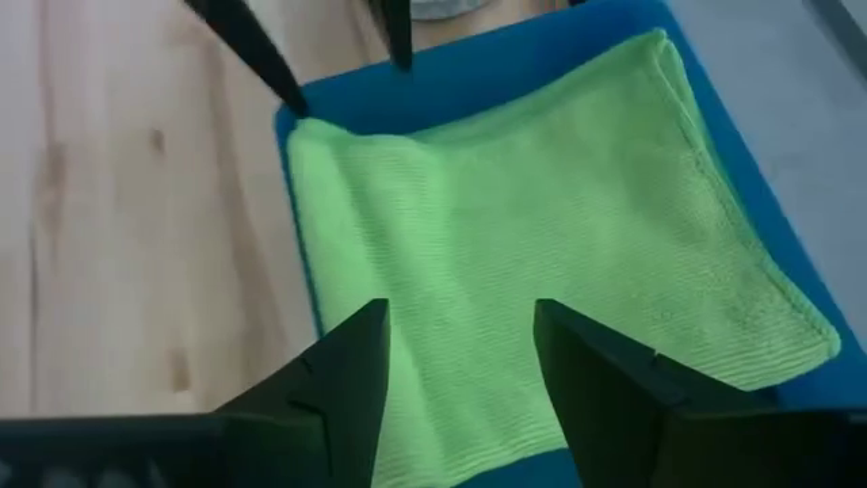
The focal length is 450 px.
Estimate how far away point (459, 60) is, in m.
0.206
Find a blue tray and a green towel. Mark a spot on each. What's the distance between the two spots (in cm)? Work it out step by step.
Blue tray: at (474, 73), depth ~ 21.3 cm
Green towel: at (558, 198), depth ~ 19.6 cm
Offset in the image plane ~ 7.1 cm
Depth offset = 21.3 - 19.6 = 1.7 cm
Straight-line distance = sqrt(offset in the image plane**2 + depth offset**2) = sqrt(7.1**2 + 1.7**2) = 7.3 cm
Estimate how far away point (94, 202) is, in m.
0.267
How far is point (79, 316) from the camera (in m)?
0.247
